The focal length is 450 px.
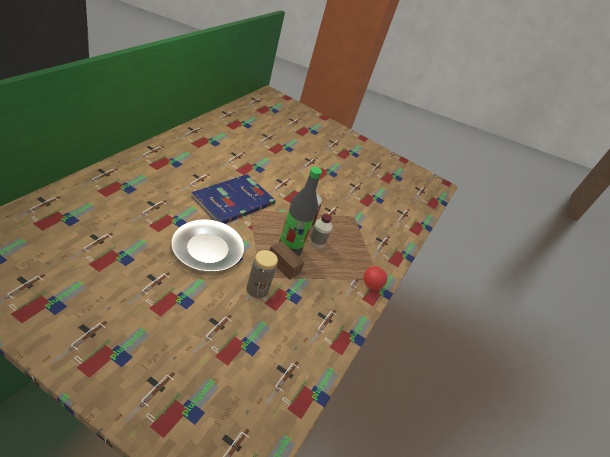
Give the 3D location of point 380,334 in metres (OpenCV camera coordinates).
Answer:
(0.393, 0.557, 2.368)

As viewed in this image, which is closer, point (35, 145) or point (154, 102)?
point (35, 145)

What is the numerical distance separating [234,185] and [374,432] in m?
1.252

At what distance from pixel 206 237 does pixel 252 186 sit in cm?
28.9

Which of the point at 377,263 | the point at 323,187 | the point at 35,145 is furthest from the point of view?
the point at 323,187

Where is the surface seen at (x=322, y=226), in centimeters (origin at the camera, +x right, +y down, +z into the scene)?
(5.2, -0.6, 136.4)

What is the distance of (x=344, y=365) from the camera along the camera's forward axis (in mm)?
1132

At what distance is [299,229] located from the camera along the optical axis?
4.185 ft

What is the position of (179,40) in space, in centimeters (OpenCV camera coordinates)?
(-40.9, -61.3, 147.4)

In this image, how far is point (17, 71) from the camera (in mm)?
2344

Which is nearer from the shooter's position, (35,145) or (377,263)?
(35,145)

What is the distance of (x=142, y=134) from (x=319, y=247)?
73.4cm

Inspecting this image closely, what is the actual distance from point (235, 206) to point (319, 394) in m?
0.647

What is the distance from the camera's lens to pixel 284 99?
2087 mm

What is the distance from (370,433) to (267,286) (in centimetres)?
113.5

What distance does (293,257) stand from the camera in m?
1.287

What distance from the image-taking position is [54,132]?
4.071ft

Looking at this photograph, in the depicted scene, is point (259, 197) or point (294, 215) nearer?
point (294, 215)

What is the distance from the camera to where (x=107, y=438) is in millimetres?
875

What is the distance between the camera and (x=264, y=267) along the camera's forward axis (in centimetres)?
113.0

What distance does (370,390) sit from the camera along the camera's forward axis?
211.3 cm

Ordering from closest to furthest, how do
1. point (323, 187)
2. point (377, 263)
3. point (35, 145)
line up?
point (35, 145), point (377, 263), point (323, 187)

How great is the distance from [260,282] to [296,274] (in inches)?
6.64
